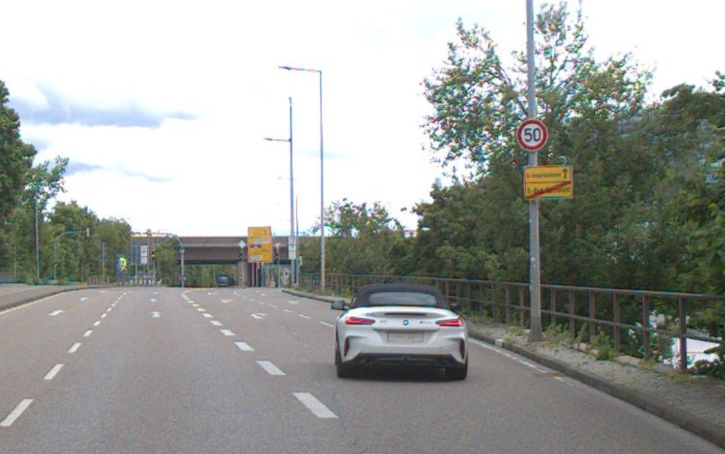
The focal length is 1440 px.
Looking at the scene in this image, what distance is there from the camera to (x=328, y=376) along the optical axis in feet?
66.3

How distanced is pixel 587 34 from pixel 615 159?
12.4 feet

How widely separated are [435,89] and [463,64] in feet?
3.48

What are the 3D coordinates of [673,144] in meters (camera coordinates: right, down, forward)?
(8.36, -2.10, 39.47)

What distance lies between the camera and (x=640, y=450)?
41.7 feet

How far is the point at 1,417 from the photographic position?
14.2 meters

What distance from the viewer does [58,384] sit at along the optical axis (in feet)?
60.8

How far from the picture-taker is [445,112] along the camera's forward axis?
39467 mm

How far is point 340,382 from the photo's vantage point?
63.8ft

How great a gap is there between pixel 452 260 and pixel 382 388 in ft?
113

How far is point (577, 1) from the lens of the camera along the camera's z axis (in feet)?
133

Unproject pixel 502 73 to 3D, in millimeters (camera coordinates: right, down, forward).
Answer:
(3670, -3862, 38550)

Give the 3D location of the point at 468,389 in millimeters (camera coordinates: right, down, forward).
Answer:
(1372, 2020, 18871)

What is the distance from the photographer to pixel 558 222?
36323 millimetres

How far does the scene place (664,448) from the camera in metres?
12.9
